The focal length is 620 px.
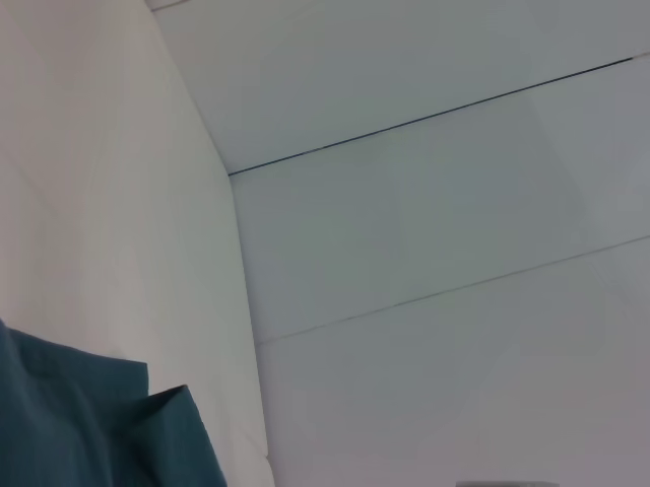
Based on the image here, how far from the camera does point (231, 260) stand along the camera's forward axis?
1.011 metres

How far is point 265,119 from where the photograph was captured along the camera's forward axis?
1131mm

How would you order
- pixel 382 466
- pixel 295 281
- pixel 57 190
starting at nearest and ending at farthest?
pixel 57 190
pixel 382 466
pixel 295 281

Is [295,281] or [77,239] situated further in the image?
[295,281]

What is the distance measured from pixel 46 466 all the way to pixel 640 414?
0.807 meters

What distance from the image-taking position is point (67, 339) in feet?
1.298

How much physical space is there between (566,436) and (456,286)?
0.902ft

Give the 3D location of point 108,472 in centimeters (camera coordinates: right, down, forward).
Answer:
(-13.3, 14.2, 39.5)

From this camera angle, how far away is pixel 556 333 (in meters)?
0.945

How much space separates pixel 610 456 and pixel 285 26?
30.96 inches

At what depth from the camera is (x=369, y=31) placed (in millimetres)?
1032

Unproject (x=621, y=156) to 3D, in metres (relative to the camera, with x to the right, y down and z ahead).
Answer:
(0.537, -0.162, 1.109)

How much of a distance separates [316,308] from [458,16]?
1.798 feet

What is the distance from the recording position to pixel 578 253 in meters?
1.015

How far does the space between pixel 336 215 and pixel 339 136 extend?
0.177 m

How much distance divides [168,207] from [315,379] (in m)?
0.394

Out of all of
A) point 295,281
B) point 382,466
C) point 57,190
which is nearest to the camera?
point 57,190

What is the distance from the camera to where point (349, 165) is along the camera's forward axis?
1190 millimetres

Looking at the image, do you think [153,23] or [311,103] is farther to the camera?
[311,103]

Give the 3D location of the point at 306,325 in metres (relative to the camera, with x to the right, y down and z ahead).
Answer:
(-0.020, 0.129, 1.028)

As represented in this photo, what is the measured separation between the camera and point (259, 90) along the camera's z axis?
107.6cm

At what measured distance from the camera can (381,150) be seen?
1198 mm

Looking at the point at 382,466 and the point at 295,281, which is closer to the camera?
the point at 382,466
